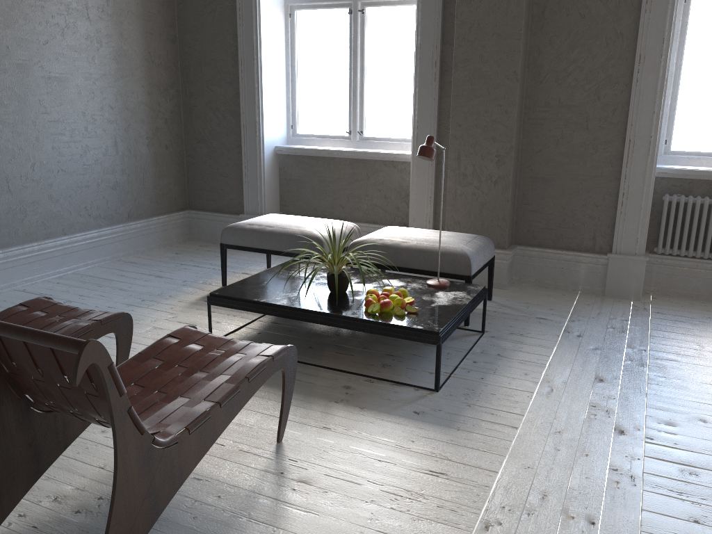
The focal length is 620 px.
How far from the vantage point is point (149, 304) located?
13.0 ft

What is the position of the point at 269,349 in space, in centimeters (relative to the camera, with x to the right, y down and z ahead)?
(-43, 31, 234)

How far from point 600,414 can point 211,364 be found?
5.42 ft

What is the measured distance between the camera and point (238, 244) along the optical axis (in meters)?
4.24

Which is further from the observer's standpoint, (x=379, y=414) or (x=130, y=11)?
(x=130, y=11)

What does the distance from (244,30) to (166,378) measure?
3725mm

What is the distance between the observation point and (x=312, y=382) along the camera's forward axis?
2.93 m

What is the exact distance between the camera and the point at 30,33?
13.5 feet

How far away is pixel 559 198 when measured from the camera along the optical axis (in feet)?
14.4

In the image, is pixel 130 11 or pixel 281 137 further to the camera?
pixel 281 137

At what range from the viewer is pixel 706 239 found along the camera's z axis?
13.8ft

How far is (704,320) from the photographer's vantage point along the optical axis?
12.8 ft

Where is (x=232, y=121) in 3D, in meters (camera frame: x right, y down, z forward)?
(-1.30, -1.26, 5.34)

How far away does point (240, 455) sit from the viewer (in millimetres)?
2305

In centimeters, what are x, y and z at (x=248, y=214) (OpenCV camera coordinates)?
(-119, -47, 546)

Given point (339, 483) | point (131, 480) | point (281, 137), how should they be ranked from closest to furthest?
point (131, 480) < point (339, 483) < point (281, 137)

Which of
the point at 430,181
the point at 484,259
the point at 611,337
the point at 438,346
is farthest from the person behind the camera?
the point at 430,181

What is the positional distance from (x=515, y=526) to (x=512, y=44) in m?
3.17

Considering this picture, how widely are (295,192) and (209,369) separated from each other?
3429 mm

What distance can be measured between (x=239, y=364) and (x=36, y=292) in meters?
2.64

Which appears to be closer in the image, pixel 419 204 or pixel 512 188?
pixel 512 188

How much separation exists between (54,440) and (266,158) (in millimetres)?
3632

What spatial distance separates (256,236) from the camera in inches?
164
